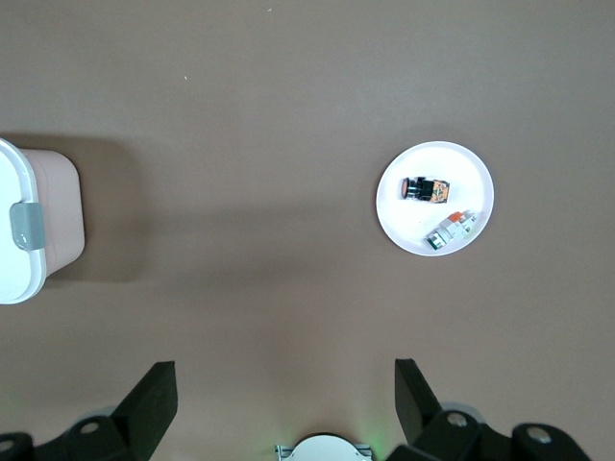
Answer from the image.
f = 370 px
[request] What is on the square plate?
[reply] The plate is round, not square, and it holds two small objects.
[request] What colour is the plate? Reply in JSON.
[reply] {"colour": "white"}
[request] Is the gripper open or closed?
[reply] It is open.
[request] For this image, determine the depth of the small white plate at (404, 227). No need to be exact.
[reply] 618 millimetres
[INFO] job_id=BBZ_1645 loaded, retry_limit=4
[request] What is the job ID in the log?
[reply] The job ID is BBZ_1645.
